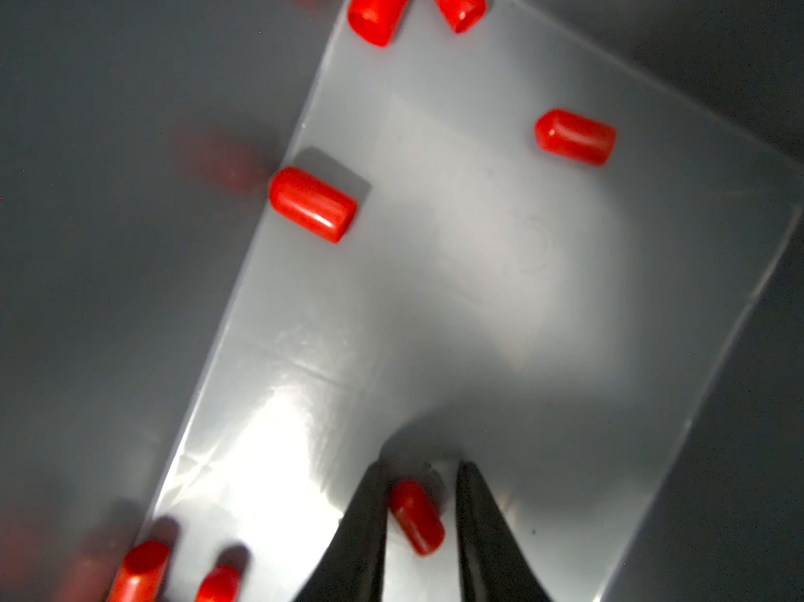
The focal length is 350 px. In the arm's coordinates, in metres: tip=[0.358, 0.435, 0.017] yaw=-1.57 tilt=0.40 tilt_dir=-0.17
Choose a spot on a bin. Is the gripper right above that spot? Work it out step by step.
Bin: at (481, 275)
Where the gripper would land: (428, 483)
Error right in the image ≈ 0.013 m
Error up in the image ≈ 0.053 m
Image right, in the arm's axes = (cos(yaw), sin(yaw)) = (cos(-1.57), sin(-1.57)) = (0.001, -1.000)
Image up, in the arm's axes = (-sin(yaw), cos(yaw)) = (1.000, 0.001)
Move = error right × image right + error up × image up = 0.013 × (0.001, -1.000) + 0.053 × (1.000, 0.001) = (0.053, -0.013) m
Goal = tip + move = (0.358, 0.435) + (0.053, -0.013) = (0.411, 0.422) m
Distance to move = √(0.053² + (-0.013)²) = 0.055 m
Lined up (within 0.02 m)? 0.055 ≥ 0.02, so no
